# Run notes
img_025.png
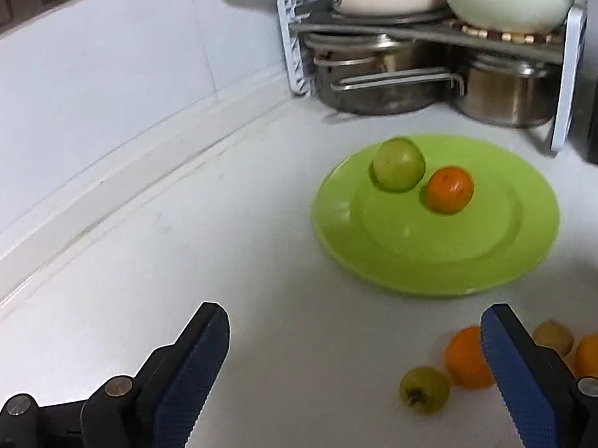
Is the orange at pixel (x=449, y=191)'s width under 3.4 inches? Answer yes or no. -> yes
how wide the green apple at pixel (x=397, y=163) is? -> The green apple at pixel (x=397, y=163): about 2.1 inches.
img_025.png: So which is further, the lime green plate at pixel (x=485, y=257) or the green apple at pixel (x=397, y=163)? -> Farther: the green apple
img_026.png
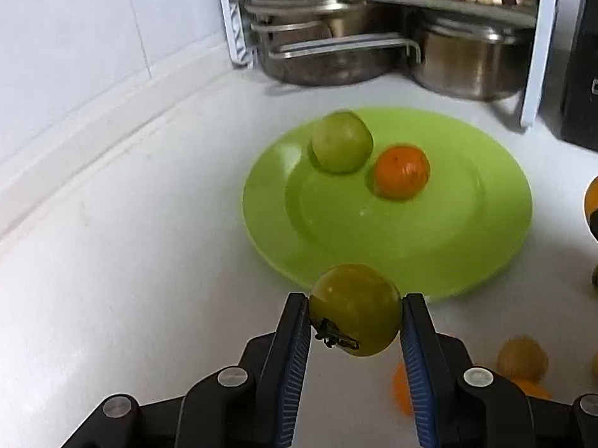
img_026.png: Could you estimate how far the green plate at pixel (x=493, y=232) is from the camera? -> 10.4 inches.
